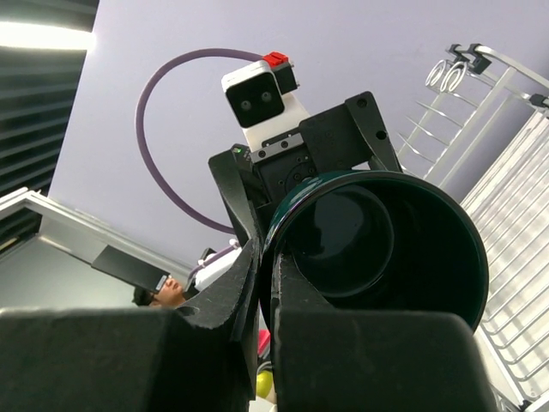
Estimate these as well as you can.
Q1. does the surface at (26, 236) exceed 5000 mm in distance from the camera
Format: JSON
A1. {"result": false}

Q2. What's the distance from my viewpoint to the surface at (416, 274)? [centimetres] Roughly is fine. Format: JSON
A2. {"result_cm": 16}

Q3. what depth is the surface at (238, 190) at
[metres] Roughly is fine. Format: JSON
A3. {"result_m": 0.25}

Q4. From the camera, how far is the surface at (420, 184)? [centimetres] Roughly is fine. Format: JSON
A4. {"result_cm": 13}

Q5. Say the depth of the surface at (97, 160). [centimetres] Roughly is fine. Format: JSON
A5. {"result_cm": 79}

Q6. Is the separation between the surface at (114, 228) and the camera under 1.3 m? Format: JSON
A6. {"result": true}

